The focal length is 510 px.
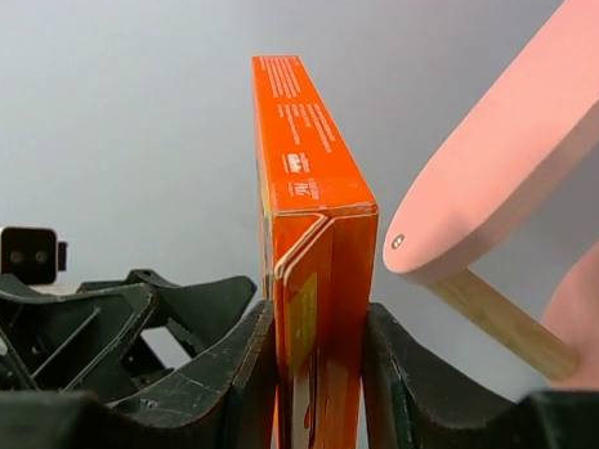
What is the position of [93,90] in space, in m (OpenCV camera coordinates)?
(-0.231, -0.150, 0.582)

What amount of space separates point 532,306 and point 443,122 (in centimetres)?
25.5

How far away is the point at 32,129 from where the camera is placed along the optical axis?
61.1 cm

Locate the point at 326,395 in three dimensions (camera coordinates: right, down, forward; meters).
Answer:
(0.007, 0.046, 0.134)

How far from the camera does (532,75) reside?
1.087 ft

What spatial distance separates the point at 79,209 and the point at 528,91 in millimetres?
534

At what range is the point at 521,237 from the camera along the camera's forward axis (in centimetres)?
57.2

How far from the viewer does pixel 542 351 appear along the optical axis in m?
0.361

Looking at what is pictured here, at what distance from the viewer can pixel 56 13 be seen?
0.554 metres

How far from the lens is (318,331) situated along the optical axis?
4.79 inches

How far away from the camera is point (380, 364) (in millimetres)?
93

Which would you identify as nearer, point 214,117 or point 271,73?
point 271,73

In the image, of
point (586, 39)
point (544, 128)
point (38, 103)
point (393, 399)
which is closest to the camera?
point (393, 399)

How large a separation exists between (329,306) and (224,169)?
1.602 feet

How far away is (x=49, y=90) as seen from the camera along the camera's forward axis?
1.935 ft

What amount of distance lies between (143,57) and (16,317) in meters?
0.356

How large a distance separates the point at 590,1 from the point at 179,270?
0.517m

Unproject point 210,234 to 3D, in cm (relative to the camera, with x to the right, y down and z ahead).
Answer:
(-10.8, 1.3, 62.8)

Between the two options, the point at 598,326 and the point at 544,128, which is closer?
the point at 544,128

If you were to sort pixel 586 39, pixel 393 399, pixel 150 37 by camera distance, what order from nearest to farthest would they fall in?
pixel 393 399 → pixel 586 39 → pixel 150 37

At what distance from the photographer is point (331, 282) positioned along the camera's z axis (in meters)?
0.119

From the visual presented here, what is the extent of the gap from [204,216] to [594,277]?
0.421m
